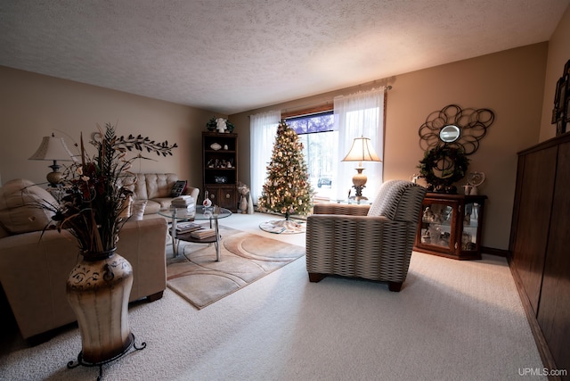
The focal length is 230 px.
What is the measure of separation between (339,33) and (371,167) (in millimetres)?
1970

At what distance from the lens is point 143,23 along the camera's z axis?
2.20 m

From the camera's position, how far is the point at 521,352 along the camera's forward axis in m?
1.32

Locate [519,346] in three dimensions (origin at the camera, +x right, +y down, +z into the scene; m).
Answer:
(1.41, 0.94, 1.36)

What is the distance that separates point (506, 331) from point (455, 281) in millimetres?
680

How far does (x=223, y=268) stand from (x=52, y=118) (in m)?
3.78

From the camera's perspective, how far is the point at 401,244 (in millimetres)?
1942

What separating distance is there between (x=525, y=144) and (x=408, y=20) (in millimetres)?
1970

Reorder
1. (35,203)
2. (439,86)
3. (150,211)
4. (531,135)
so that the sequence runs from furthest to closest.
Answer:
(150,211) → (439,86) → (531,135) → (35,203)

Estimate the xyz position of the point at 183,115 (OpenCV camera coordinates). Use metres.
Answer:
(-2.29, -1.70, 5.15)

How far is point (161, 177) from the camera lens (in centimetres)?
454

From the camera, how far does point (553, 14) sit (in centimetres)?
201

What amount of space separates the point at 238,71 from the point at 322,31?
1.46m

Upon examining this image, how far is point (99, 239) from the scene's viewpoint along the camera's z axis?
3.63 ft

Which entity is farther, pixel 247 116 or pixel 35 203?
pixel 247 116

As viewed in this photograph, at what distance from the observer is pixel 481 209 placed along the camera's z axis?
2670mm

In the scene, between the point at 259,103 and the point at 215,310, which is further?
the point at 259,103

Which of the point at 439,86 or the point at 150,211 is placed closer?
the point at 439,86

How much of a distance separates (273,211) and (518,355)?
11.2ft

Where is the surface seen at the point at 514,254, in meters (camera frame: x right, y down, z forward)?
(2.37, 0.66, 2.35)

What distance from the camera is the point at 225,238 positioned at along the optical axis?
334 centimetres

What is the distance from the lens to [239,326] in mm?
1537

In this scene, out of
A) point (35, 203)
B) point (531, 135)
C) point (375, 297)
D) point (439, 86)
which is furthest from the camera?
point (439, 86)
